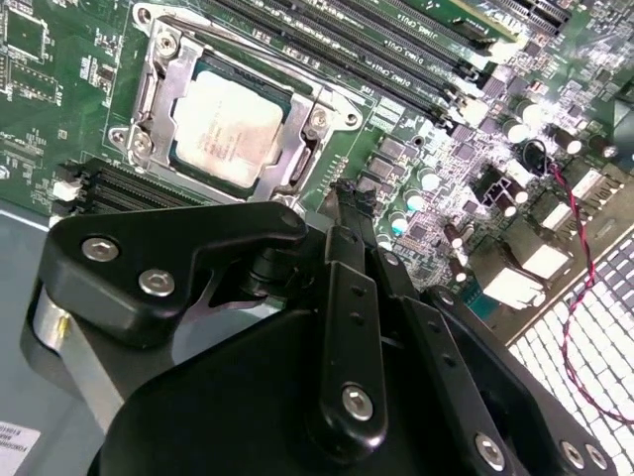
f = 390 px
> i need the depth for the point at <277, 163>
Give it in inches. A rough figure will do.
7 inches, roughly.
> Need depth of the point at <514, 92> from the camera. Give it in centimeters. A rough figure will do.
Its depth is about 16 centimeters.
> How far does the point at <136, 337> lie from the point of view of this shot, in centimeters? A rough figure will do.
Its depth is about 7 centimeters.
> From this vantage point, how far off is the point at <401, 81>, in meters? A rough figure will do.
Approximately 0.16 meters.
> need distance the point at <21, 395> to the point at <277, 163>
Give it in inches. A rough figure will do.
Looks like 5 inches.
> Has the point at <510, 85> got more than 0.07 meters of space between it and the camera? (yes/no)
yes
